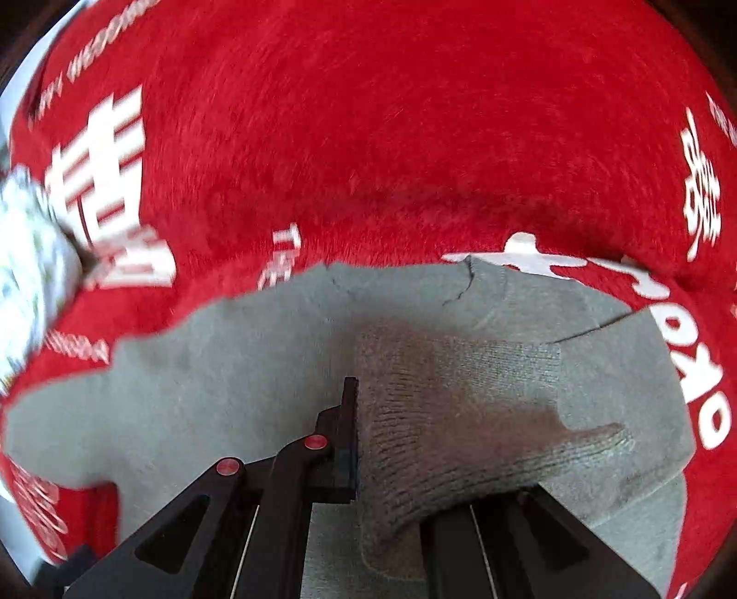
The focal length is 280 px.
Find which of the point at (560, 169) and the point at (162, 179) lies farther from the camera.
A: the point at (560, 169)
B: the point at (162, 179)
B

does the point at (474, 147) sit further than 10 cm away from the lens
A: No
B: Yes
B

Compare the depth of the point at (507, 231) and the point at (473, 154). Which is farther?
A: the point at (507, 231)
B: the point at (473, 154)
A

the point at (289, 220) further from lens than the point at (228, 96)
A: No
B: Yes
B

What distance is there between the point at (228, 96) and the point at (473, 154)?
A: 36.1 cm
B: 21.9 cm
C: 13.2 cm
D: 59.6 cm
B

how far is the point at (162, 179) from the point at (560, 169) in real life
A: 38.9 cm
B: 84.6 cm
A

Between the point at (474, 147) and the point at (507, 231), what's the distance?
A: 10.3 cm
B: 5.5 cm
A

